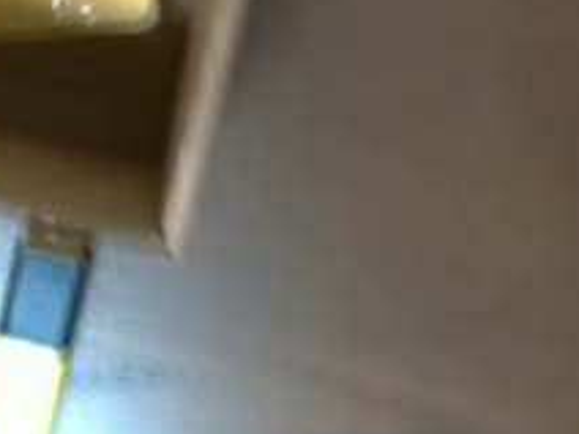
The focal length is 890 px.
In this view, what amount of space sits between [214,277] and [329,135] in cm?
5.9

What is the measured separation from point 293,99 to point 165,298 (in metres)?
0.08

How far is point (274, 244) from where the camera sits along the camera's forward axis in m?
0.30

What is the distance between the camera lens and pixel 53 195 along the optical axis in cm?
20.4

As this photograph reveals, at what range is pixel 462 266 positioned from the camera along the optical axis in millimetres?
308

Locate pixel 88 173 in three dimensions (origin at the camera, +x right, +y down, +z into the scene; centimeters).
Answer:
(-5.7, -1.2, 24.6)

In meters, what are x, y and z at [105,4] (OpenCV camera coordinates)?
(-0.053, -0.062, 0.251)

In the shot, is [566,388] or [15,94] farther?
[566,388]

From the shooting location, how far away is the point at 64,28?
10.01 inches

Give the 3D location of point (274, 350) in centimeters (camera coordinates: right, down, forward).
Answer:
(-0.6, 4.5, 30.7)

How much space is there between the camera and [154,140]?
0.921ft

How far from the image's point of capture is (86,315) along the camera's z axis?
0.971 ft

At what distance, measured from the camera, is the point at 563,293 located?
0.32 metres

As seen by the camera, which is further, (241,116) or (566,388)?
(566,388)

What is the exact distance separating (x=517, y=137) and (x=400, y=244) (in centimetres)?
4.9

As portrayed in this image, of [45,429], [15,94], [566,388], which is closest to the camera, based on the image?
[15,94]

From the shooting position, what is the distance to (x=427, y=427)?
32.1 cm

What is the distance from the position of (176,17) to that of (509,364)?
0.525 feet

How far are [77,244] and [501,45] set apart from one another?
0.14m

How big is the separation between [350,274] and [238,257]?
37 mm

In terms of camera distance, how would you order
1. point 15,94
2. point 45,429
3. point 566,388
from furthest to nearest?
point 566,388 > point 45,429 > point 15,94

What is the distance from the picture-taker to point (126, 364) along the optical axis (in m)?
0.30
